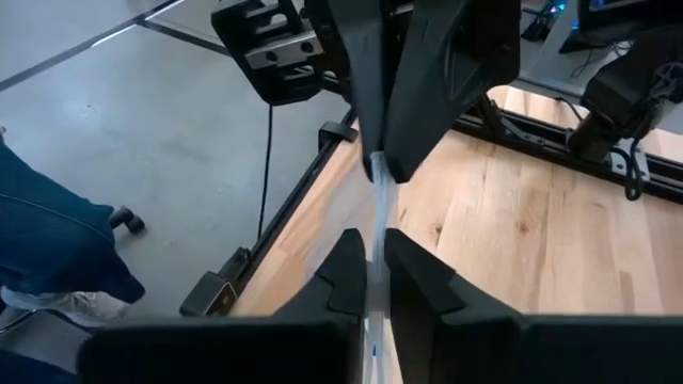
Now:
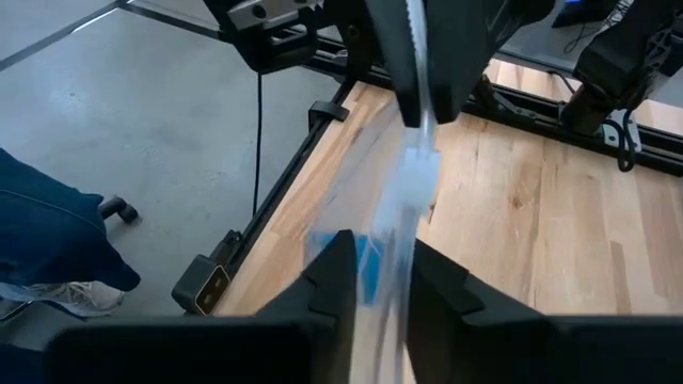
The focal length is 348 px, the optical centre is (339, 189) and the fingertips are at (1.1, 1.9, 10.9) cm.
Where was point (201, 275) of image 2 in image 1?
[209, 292]
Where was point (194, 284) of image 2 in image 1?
[203, 300]
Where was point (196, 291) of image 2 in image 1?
[205, 308]
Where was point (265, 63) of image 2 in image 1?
[276, 97]
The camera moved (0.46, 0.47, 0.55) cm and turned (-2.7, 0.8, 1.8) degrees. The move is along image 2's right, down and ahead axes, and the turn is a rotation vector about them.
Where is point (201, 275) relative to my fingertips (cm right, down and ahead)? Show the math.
In image 1: (209, 292)
Lens distortion: small
Without the rotation = (209, 292) rotated by (2.7, -0.8, -1.8) degrees = (208, 279)
Parallax in x = 208 - 201 = 7 px, too small to triangulate
Depth by eye: about 32.9 cm
Right of the camera: about -13.2 cm
Down from the camera: about 8.2 cm
Offset = (right, down, depth) - fingertips = (-13.2, 8.2, 32.9) - (1.1, 1.9, 10.9) = (-14.3, 6.3, 22.0) cm
If I closed now, would that point be between the fingertips? no
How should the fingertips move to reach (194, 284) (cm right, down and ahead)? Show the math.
In image 1: (203, 300)
Lens distortion: small
Without the rotation = (203, 300) rotated by (2.7, -0.8, -1.8) degrees = (203, 287)
Parallax in x = 203 - 194 = 9 px, too small to triangulate
Depth by eye: about 32.4 cm
Right of the camera = (x - centre x) * depth / focal length = (194 - 339) * 32.4 / 348 = -13.5 cm
Down from the camera = (y - centre y) * depth / focal length = (284 - 189) * 32.4 / 348 = 8.8 cm
Offset = (right, down, depth) - fingertips = (-13.5, 8.8, 32.4) - (1.1, 1.9, 10.9) = (-14.6, 6.9, 21.5) cm
If I closed now, would that point be between the fingertips? no
